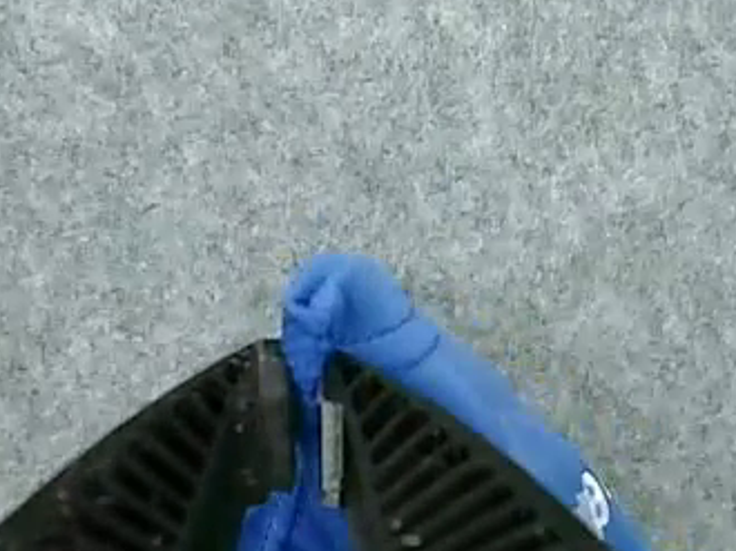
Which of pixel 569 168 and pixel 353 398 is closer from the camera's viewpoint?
pixel 353 398

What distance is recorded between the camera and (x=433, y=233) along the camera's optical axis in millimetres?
260

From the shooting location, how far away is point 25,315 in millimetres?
231

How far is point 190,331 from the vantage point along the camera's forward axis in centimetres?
24.2

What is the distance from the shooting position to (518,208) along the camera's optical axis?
0.873ft

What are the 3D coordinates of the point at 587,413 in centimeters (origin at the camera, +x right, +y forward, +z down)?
(5.8, 27.2, 3.6)

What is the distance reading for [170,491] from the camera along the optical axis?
0.103 metres

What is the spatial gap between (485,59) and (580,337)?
0.078 m

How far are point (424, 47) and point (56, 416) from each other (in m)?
0.127

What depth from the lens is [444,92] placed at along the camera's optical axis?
0.854 feet

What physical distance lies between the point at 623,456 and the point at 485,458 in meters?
0.181

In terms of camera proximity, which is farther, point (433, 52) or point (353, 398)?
point (433, 52)

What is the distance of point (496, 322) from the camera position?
0.265m

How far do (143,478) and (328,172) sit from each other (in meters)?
0.156

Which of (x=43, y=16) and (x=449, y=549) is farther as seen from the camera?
(x=43, y=16)

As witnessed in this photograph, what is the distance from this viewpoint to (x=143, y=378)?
0.785ft

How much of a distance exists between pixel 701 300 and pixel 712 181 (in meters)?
0.033

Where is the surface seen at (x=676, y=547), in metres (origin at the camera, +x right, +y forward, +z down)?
(0.082, 0.280, 0.072)

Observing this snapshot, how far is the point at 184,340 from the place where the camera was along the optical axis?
0.242 m

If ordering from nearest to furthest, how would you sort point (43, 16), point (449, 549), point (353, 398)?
1. point (449, 549)
2. point (353, 398)
3. point (43, 16)

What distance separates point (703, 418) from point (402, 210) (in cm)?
10.2

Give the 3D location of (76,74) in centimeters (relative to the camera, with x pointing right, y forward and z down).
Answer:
(-6.8, 23.4, -4.7)

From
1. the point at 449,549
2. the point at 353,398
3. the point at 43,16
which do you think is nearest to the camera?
the point at 449,549
